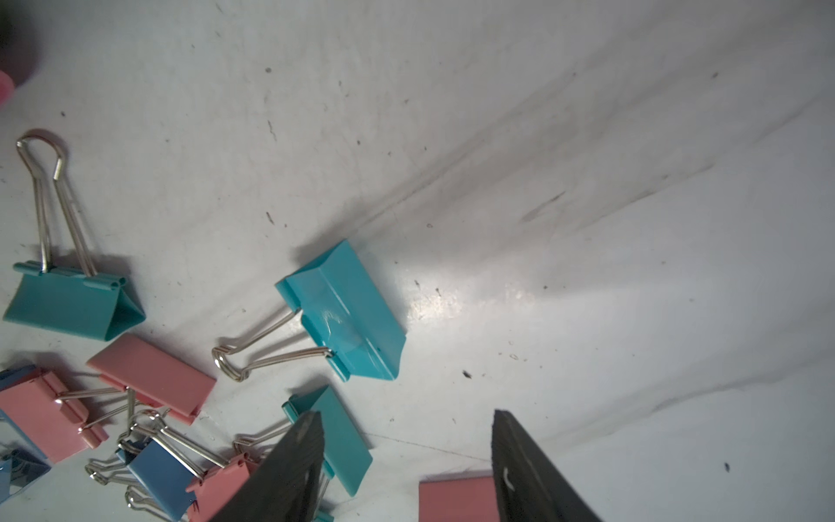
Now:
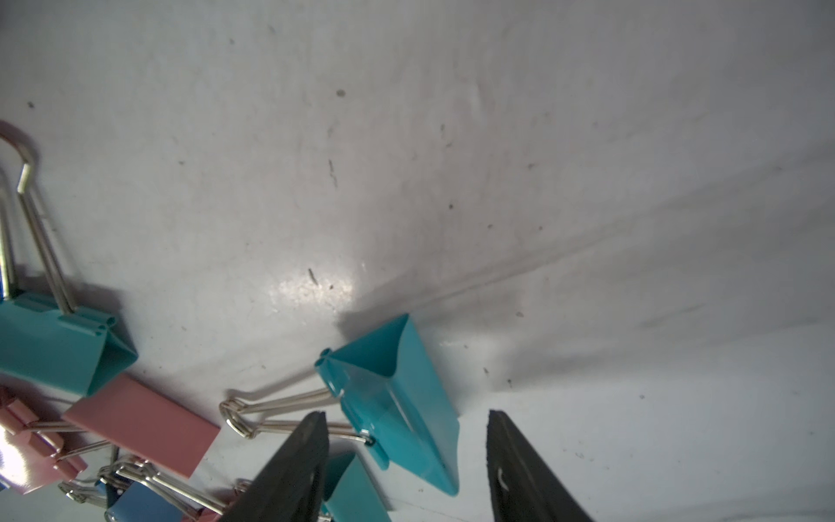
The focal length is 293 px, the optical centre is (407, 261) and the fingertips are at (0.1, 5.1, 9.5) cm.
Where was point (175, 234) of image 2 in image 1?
[166, 200]
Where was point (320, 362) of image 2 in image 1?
[280, 285]
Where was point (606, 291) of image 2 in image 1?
[487, 194]
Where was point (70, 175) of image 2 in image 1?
[90, 164]
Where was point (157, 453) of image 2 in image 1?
[163, 395]
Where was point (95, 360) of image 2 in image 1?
[111, 311]
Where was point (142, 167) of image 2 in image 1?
[140, 149]
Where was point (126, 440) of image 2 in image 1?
[137, 384]
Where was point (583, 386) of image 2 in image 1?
[496, 284]
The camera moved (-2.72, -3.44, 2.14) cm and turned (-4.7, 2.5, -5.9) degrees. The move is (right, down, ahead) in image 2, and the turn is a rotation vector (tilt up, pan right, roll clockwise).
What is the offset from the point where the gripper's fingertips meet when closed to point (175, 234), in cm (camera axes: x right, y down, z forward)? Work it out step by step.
In image 1: (166, 200)
Lens distortion: small
Without the rotation = (166, 200) rotated by (4.7, -2.5, 5.9) degrees = (147, 145)
Parallax in y = 145 - 234 = -89 px
Pixels from centre = 145 - 261 = -116 px
Depth = (focal length * move down - pixels from centre * move ahead) / parallax = (293 * (-3.44) - (-116) * 2.14) / (-89) = (-1007.92 - (-248.24)) / (-89) = -759.68 / (-89) = 8.5 cm
Right of the camera = (x - centre x) * depth / focal length = (175 - 407) * 8.5 / 293 = -6.7 cm
Down from the camera = (y - centre y) * depth / focal length = (234 - 261) * 8.5 / 293 = -0.8 cm
From the fingertips = (right, down, depth) - fingertips = (-6.7, -0.8, 8.5) - (0.1, 5.1, 9.5) = (-6.8, -5.9, -1.0) cm
Between the fingers? no
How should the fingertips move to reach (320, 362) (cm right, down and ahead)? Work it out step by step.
In image 1: (280, 285)
Lens distortion: small
Without the rotation = (280, 285) rotated by (4.7, -2.5, 5.9) degrees = (264, 247)
Parallax in y = 247 - 362 = -115 px
Pixels from centre = 247 - 261 = -14 px
Depth = (focal length * move down - pixels from centre * move ahead) / parallax = (293 * (-3.44) - (-14) * 2.14) / (-115) = (-1007.92 - (-29.96)) / (-115) = -977.96 / (-115) = 8.5 cm
Right of the camera ~ -2.5 cm
Down from the camera ~ 2.7 cm
From the fingertips = (right, down, depth) - fingertips = (-2.5, 2.7, 8.5) - (0.1, 5.1, 9.5) = (-2.6, -2.4, -1.0) cm
Between the fingers? no
